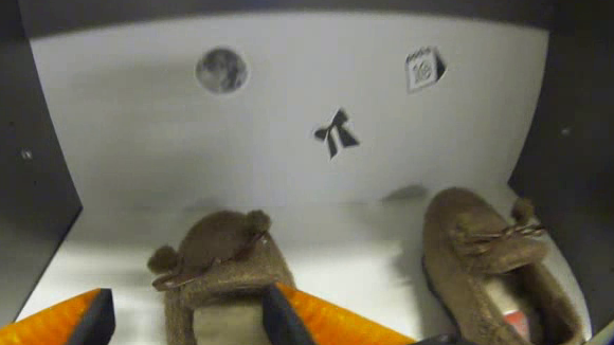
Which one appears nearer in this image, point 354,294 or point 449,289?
point 449,289

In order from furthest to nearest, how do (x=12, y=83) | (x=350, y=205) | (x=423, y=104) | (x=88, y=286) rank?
(x=350, y=205)
(x=423, y=104)
(x=88, y=286)
(x=12, y=83)

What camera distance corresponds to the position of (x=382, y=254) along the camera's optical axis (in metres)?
0.29

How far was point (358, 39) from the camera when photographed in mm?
244

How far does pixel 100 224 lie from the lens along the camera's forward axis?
0.28 metres

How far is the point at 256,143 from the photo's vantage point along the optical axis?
0.931 ft

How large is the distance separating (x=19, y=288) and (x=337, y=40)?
332mm

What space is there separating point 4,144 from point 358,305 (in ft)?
0.98

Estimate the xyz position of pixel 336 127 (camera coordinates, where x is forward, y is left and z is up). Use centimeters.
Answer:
(28.9, -2.6, 4.2)

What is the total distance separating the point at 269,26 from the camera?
0.23 metres

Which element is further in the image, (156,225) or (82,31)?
(156,225)

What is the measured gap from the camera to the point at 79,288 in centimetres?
21.6

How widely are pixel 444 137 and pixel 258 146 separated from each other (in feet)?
0.60

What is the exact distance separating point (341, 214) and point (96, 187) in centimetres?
24.5

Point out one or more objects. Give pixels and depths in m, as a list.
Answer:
- white shelf [116,257]: 0.254 m

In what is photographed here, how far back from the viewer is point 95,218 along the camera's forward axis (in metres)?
0.29

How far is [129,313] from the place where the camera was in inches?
8.25

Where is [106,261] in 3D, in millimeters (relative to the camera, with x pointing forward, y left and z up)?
(247, 165, -95)
